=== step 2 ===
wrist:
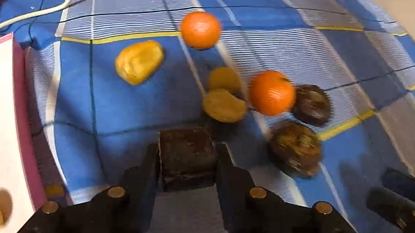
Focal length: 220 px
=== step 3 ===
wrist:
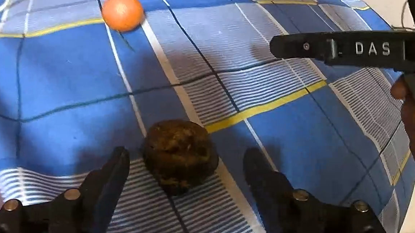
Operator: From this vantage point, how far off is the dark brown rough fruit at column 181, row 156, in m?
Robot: 0.124m
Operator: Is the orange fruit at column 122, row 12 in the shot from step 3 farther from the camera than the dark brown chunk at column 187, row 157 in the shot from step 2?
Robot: yes
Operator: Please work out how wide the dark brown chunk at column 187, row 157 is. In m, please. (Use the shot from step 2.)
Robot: 0.029m
